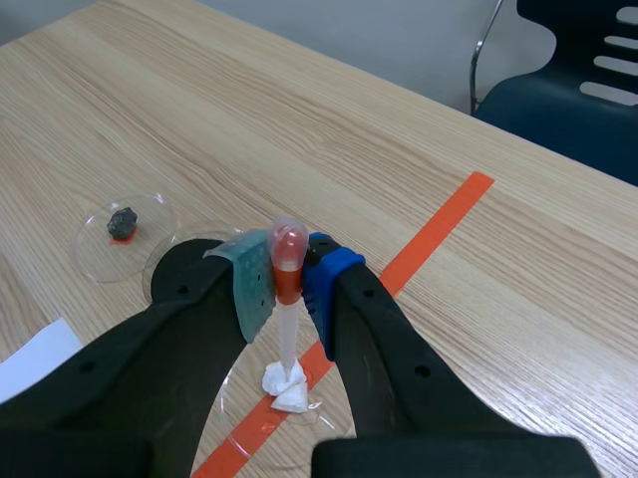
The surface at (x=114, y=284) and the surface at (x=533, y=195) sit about 35.9 centimetres from each other.
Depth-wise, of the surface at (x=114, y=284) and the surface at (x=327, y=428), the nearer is the surface at (x=327, y=428).
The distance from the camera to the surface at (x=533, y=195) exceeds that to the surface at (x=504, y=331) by 6.2 centimetres.
